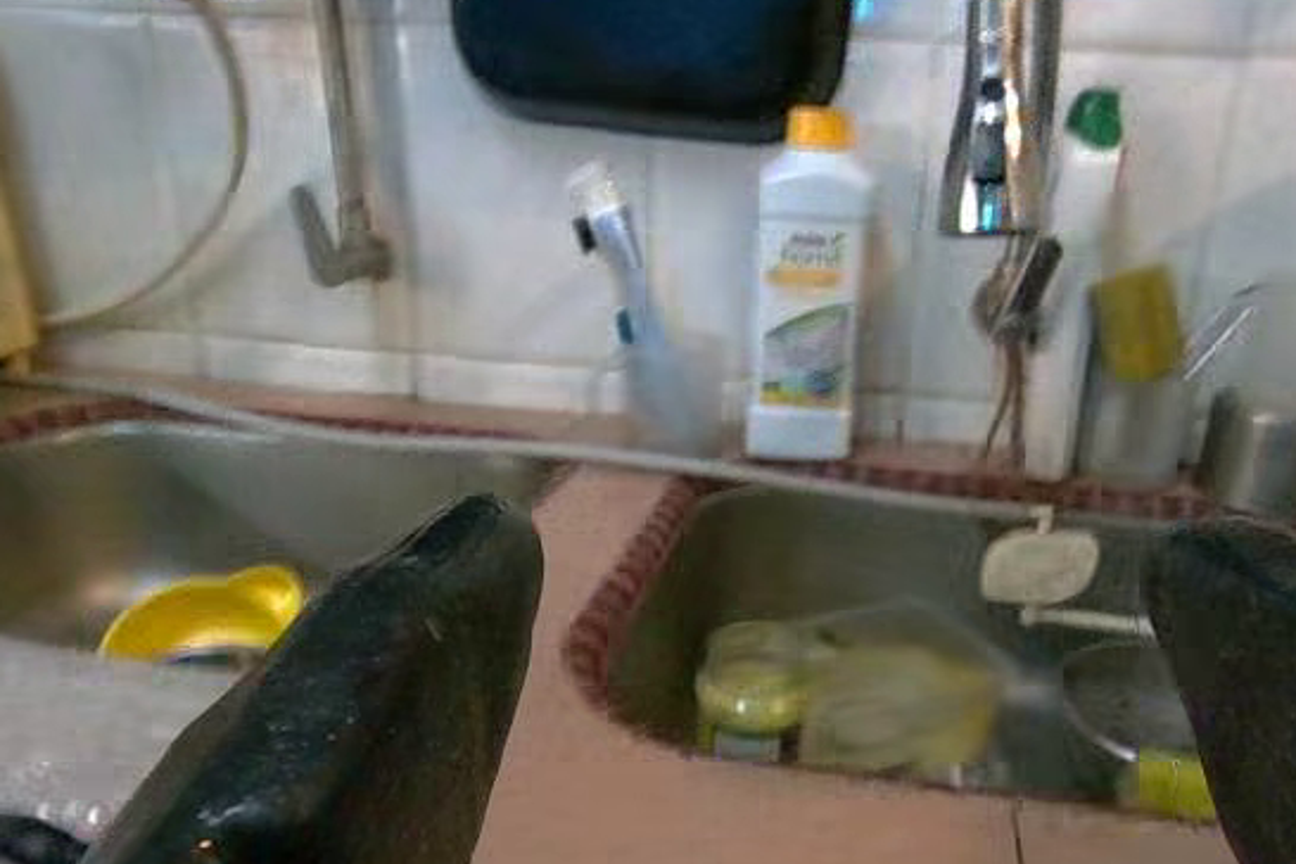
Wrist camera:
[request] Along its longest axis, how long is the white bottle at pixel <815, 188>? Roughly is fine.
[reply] 224 mm or so.
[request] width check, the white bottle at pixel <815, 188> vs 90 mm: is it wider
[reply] nope
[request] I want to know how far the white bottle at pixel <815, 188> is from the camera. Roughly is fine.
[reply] About 587 mm.
